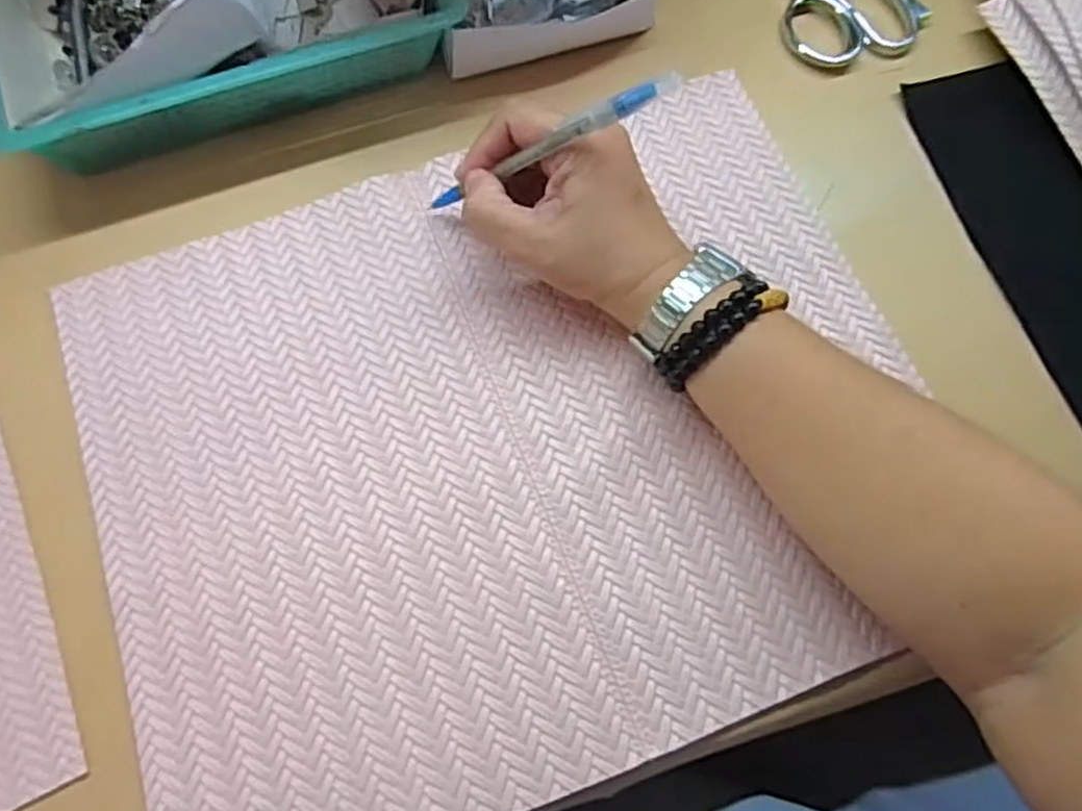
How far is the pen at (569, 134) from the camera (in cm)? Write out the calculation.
Edges: (431, 205), (675, 78)
True span parallel to the image plane ≈ 12.6 cm
Apparent span = sqrt((675 - 431)^2 + (205 - 78)^2) = 275 px
Focal length ≈ 780 px
Distance = focal length * true span / apparent span = 780 * 12.6 / 275 = 35.7 cm
